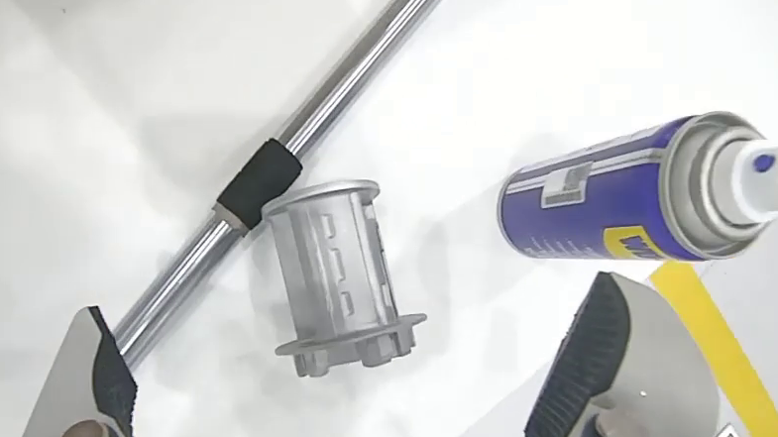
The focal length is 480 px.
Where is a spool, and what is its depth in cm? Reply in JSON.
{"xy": [337, 275], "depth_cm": 19.4}
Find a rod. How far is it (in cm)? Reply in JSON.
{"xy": [328, 104], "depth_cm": 20.7}
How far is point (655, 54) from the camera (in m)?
0.25
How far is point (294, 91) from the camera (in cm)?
21.3
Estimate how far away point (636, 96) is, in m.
0.25
